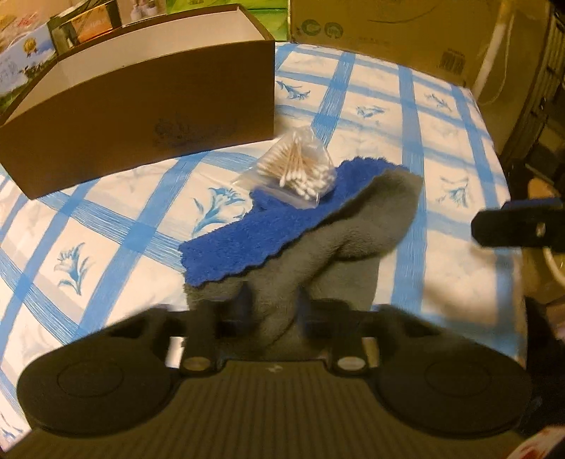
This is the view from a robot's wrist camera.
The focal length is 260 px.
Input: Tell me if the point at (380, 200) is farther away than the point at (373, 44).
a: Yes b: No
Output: b
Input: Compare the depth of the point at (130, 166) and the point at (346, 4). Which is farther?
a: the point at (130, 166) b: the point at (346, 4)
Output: b
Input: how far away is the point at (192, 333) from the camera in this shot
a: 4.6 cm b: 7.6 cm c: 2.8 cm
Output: b
